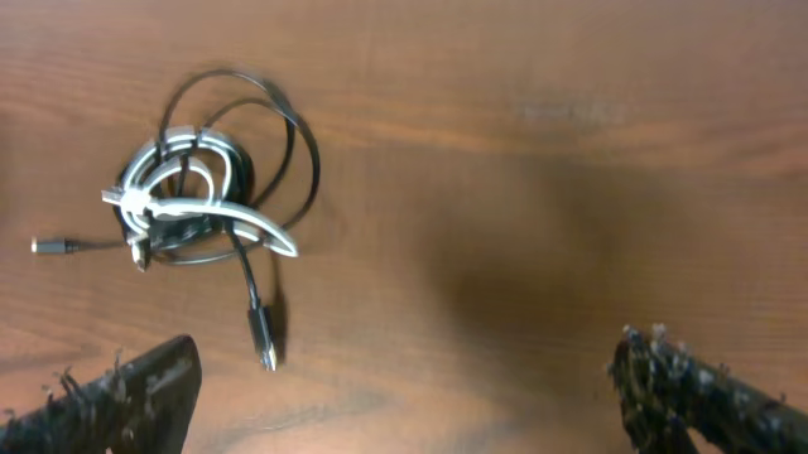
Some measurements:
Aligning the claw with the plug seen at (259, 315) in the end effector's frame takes 0.089 meters left and 0.087 meters down.
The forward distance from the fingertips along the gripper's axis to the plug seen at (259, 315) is 0.137 meters.
